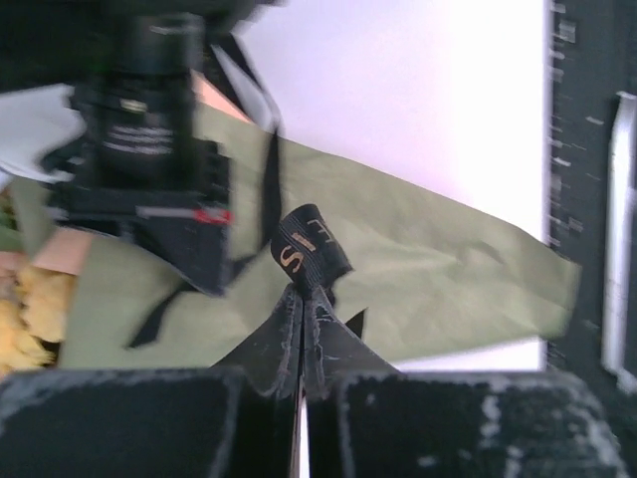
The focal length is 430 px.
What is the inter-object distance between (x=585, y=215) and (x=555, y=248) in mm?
35

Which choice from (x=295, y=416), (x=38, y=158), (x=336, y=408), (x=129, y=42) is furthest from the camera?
(x=38, y=158)

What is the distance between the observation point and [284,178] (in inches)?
14.08

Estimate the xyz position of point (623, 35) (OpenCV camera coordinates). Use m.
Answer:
(0.231, -0.154, 0.328)

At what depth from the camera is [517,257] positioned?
34.4 cm

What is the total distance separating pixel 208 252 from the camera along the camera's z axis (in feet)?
0.897

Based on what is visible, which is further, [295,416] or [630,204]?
[630,204]

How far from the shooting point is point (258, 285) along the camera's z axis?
1.156 ft

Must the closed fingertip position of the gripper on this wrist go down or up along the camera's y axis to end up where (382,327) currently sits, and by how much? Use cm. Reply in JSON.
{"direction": "down", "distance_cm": 5.4}

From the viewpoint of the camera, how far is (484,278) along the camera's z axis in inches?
13.50

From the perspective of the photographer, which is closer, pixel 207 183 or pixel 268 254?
pixel 207 183

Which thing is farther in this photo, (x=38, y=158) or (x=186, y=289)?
(x=186, y=289)

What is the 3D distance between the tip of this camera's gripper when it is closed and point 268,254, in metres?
0.207

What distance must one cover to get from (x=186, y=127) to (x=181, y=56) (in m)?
0.038

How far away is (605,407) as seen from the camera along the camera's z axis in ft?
1.241

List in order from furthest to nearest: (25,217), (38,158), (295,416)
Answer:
(25,217)
(38,158)
(295,416)

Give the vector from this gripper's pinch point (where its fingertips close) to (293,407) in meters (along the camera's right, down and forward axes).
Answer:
(0.002, 0.004, -0.093)

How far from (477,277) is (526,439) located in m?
0.332

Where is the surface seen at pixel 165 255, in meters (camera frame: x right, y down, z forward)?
(-0.097, 0.010, 0.268)

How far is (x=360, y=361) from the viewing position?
0.081 m

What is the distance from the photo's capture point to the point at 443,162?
35.6cm

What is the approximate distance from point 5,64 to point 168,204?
0.343ft

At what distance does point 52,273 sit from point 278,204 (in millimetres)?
189

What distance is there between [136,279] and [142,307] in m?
0.023

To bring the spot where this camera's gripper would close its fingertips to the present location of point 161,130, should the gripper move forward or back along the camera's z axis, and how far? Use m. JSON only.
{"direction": "forward", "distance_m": 0.065}

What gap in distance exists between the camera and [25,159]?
0.707 ft

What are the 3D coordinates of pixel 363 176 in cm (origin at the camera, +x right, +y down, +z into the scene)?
(3.7, -5.1, 35.3)
